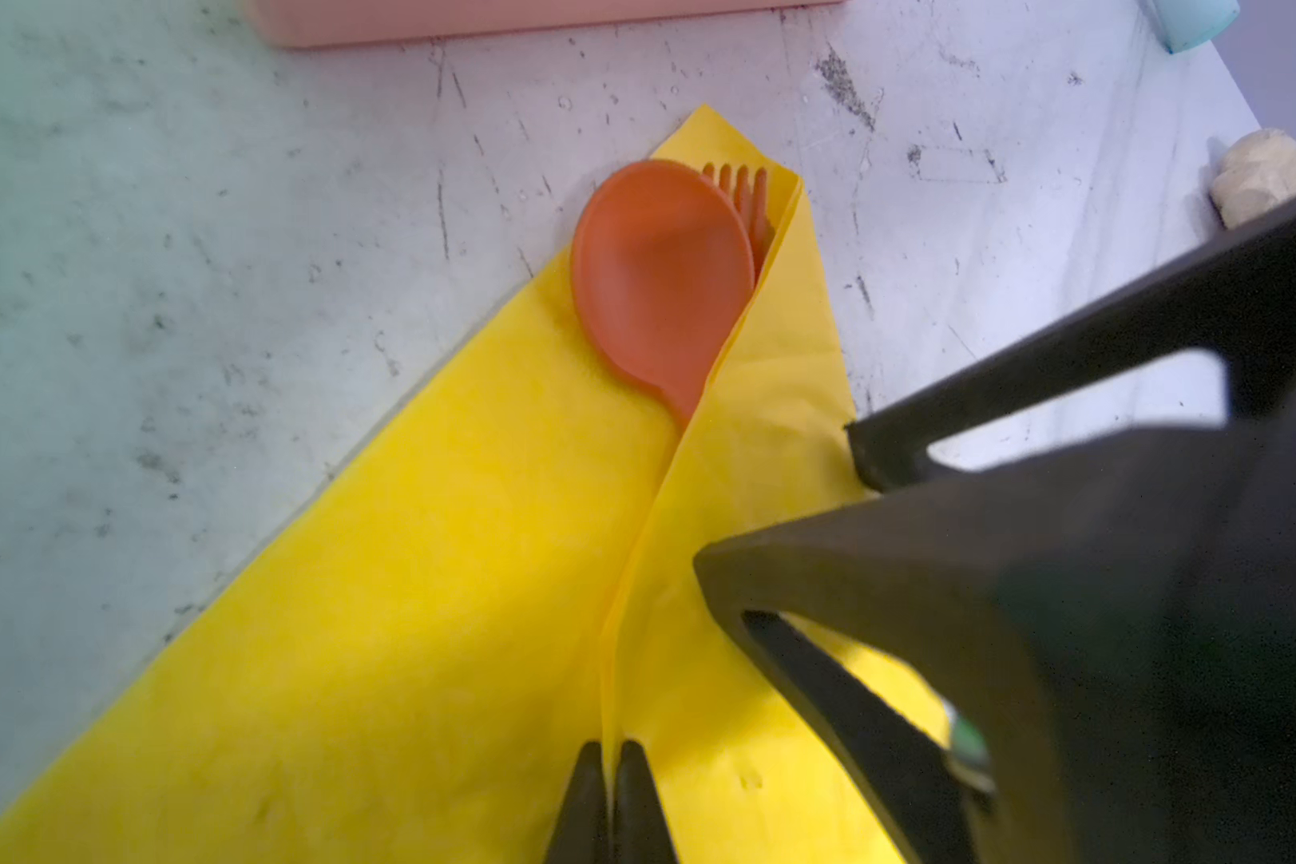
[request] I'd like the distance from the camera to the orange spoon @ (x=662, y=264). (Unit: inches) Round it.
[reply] 4 inches from the camera.
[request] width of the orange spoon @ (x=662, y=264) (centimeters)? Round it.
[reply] I'd put it at 4 centimeters.
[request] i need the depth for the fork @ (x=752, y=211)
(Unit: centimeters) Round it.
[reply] 12 centimeters.
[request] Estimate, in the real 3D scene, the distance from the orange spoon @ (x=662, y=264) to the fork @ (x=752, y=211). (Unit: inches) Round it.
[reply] approx 1 inch
